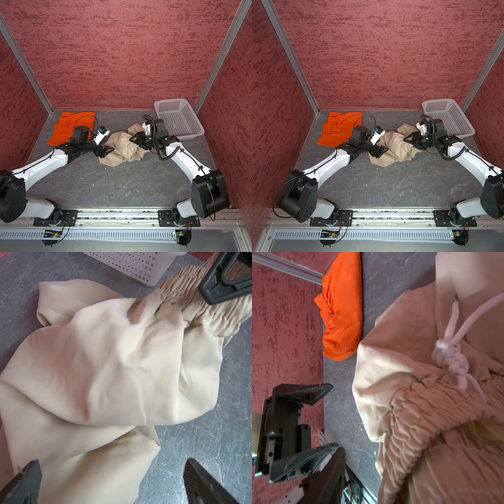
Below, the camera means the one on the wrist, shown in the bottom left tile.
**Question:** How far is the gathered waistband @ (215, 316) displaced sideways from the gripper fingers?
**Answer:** right by 96 mm

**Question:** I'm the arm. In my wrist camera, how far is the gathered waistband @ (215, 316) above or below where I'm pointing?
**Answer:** up by 56 mm

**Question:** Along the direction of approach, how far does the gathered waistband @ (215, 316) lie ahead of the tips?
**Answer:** 99 mm

